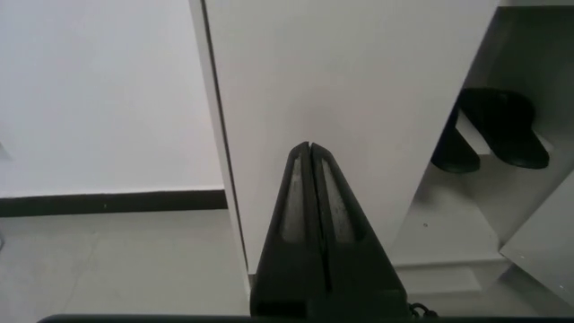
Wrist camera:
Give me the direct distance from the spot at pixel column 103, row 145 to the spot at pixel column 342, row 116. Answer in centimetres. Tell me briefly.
About 62.8 centimeters, straight-line.

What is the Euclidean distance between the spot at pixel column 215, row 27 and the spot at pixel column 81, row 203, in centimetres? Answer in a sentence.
It comes to 79.1 centimeters.

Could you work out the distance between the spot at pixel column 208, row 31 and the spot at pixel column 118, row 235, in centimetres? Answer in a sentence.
I get 72.8 centimeters.

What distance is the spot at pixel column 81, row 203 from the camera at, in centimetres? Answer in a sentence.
I'd say 81.3 centimeters.

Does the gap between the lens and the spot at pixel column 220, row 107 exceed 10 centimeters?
yes

